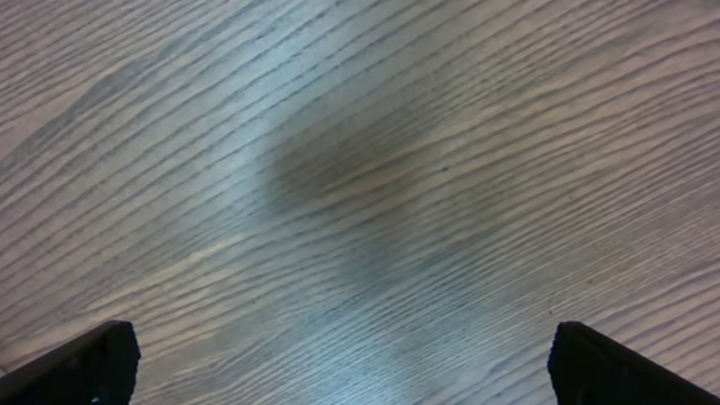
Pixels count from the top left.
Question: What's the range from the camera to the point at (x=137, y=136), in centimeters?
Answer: I'd estimate 25.5 centimeters.

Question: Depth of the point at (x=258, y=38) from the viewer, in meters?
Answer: It's 0.248 meters away.

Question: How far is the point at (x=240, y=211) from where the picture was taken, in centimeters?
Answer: Roughly 27.1 centimeters from the viewpoint.

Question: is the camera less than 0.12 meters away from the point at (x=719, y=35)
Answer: nope

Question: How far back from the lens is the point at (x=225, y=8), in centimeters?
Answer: Maybe 24.3 centimeters.

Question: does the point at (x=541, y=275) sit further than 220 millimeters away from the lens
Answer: yep

